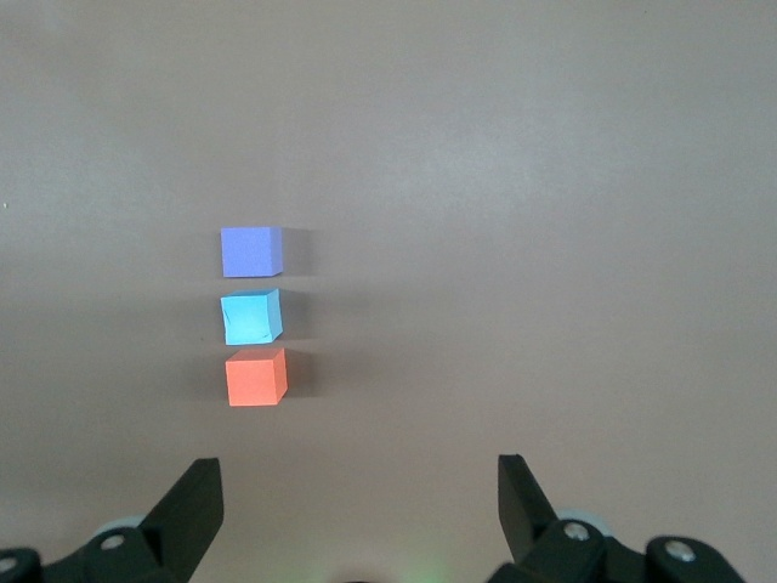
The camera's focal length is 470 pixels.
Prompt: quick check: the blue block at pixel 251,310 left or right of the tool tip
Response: For the blue block at pixel 251,310, it's left.

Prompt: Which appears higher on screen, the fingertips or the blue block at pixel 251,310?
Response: In the photo, the blue block at pixel 251,310 appears higher than the fingertips.

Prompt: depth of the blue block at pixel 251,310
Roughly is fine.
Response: It's roughly 58 cm from the lens.

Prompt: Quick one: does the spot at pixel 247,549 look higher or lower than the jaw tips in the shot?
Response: The spot at pixel 247,549 is lower in the shot.

